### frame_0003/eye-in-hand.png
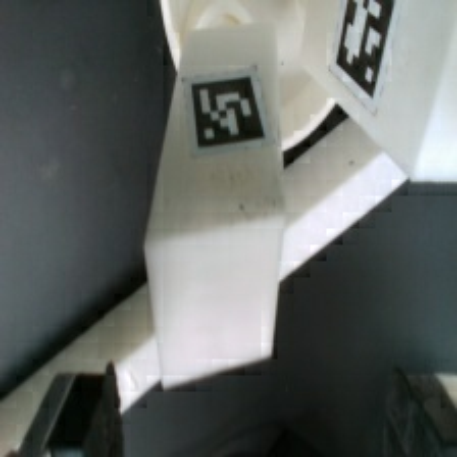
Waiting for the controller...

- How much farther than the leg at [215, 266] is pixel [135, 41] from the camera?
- By about 7.8 centimeters.
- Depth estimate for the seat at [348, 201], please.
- Depth: 19.4 centimeters.
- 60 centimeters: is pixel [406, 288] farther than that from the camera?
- nope
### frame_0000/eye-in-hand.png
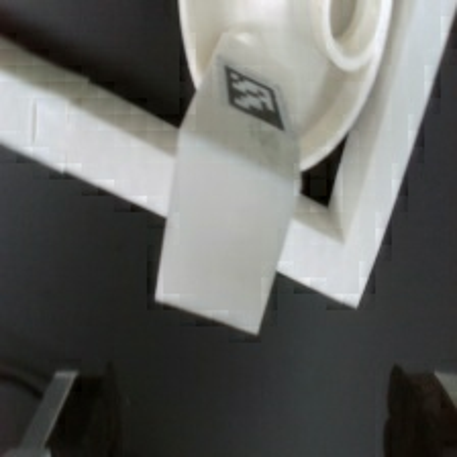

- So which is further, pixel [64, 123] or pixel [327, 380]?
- Pixel [327, 380] is further away.
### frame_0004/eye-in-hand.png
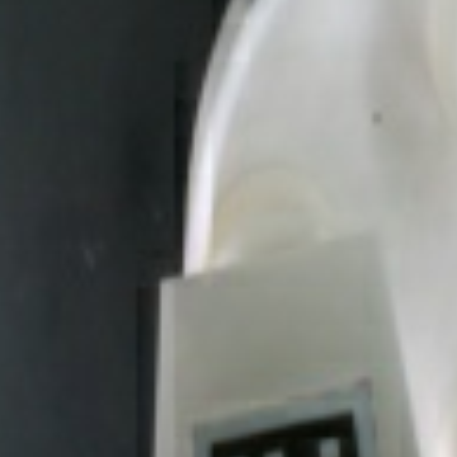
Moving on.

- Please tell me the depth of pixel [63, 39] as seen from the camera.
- It's roughly 15.3 centimeters from the lens.
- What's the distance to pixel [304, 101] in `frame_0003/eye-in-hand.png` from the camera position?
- It's 17.3 centimeters away.
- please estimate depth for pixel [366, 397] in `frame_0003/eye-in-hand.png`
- Somewhere near 32.9 centimeters.
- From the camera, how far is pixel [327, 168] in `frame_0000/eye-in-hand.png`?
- I'd estimate 20.4 centimeters.
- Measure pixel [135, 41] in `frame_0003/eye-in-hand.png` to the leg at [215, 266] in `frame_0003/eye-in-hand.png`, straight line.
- Just about 10.7 centimeters.
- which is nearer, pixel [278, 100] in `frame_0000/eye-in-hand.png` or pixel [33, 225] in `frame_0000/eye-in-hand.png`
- It looks like pixel [278, 100] in `frame_0000/eye-in-hand.png` is nearer.
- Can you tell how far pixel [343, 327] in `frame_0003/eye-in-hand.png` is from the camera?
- Approximately 28.2 centimeters.
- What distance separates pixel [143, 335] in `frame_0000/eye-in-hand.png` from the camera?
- Approximately 22.6 centimeters.
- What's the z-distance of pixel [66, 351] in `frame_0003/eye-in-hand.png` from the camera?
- 21.1 centimeters or so.
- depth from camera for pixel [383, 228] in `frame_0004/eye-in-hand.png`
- The camera is 15.2 centimeters from pixel [383, 228] in `frame_0004/eye-in-hand.png`.
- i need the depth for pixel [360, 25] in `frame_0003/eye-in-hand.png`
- It's 12.5 centimeters away.
